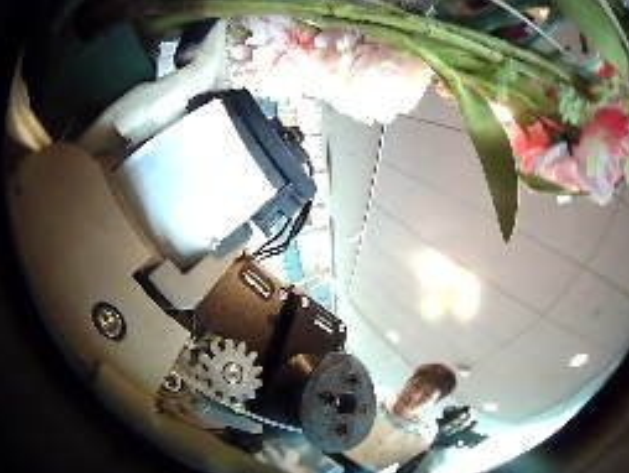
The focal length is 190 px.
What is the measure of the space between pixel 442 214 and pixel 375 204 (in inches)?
32.73

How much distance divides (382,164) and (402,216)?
597mm

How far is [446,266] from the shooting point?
4.842 ft

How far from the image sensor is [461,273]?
1360mm

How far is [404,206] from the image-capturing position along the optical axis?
171.9cm

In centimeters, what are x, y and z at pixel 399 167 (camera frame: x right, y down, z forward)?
(83.6, -63.4, 162.3)

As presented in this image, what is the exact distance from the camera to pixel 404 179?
63.70 inches

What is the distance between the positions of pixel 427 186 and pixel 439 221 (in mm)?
326

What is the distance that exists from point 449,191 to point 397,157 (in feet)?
2.08

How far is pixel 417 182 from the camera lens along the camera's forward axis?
150.5 cm

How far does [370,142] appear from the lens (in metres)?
1.88

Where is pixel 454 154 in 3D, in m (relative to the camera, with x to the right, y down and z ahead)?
(1.086, -0.547, 1.104)

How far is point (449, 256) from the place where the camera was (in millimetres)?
1430

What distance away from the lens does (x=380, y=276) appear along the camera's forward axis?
233.9cm

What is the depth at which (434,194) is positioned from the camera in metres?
1.39

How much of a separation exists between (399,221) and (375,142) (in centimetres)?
91.8

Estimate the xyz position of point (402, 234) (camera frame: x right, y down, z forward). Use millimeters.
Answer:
(885, 18, 1844)

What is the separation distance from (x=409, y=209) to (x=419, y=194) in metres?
0.19
